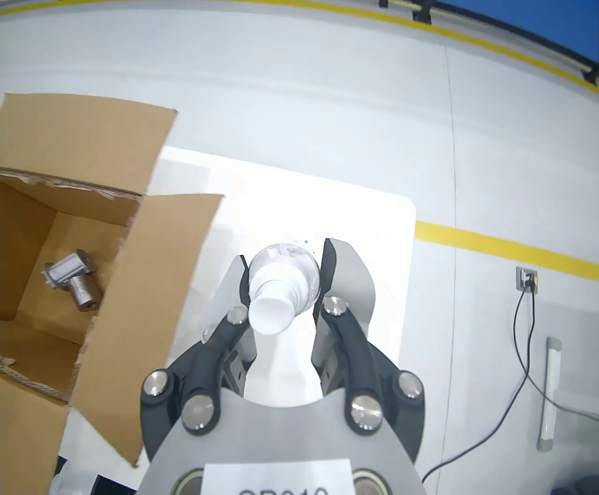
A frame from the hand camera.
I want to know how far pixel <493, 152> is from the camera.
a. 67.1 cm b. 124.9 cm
b

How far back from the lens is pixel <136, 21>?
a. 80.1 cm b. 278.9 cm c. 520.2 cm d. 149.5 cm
d

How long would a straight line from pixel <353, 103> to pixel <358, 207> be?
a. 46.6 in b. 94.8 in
a

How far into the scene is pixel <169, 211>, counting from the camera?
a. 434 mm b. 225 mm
b

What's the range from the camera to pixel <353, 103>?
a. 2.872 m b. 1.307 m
b

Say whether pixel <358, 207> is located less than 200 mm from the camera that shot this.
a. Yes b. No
b

